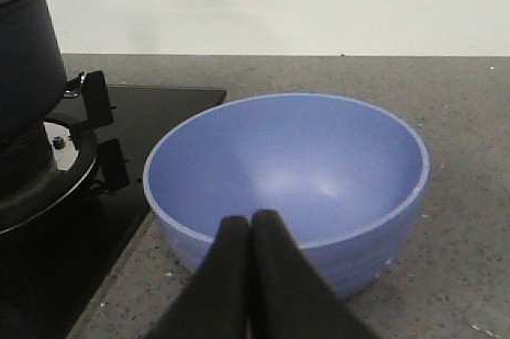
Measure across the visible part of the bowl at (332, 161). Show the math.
Actual size ≈ 14.1 cm
Opposite edges: (146, 161), (418, 211)
Size in the image = √((418 − 146)² + (211 − 161)²) = 277 px
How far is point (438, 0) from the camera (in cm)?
55.3
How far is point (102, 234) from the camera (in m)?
0.352
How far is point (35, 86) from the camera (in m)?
0.357
